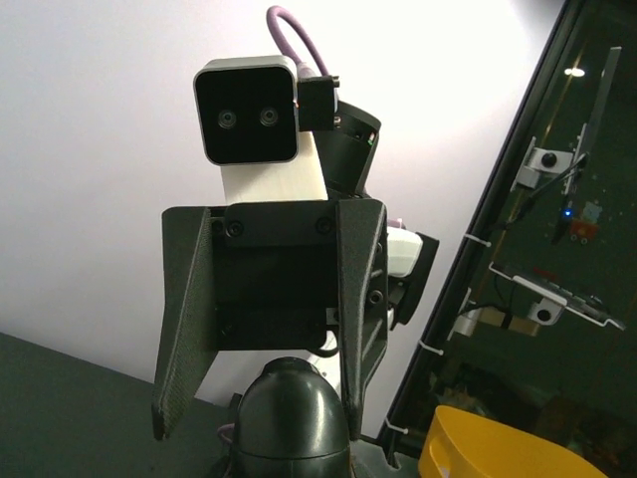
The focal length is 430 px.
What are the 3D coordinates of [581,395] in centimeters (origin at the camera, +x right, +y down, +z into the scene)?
(157.1, 94.0, 267.2)

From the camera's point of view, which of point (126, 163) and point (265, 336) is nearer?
point (265, 336)

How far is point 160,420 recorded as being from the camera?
127mm

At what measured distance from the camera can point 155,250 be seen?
70.1 cm

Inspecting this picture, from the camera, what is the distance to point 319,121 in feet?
0.64

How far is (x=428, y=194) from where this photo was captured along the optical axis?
745mm

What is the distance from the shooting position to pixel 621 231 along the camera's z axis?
2.54 metres

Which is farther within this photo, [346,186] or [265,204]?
[346,186]

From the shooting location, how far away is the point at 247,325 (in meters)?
0.20

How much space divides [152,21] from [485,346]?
8.295 ft

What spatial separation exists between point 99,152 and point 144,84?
133 millimetres

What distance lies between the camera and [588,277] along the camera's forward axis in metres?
2.57

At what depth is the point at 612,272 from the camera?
257.2cm

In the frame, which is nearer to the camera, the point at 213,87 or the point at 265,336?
the point at 213,87

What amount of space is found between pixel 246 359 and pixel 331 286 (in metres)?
0.58

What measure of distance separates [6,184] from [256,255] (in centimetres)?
67.5

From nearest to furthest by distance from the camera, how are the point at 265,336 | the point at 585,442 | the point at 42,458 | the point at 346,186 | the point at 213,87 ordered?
1. the point at 213,87
2. the point at 265,336
3. the point at 346,186
4. the point at 42,458
5. the point at 585,442

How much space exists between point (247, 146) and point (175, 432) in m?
0.54

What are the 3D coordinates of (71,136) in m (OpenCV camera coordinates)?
(-0.398, -0.164, 0.668)

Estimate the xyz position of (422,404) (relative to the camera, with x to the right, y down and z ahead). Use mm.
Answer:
(186, 299, 790)

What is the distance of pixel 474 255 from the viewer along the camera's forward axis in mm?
755

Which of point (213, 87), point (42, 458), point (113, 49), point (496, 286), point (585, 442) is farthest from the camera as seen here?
point (585, 442)

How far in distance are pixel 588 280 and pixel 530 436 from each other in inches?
84.26
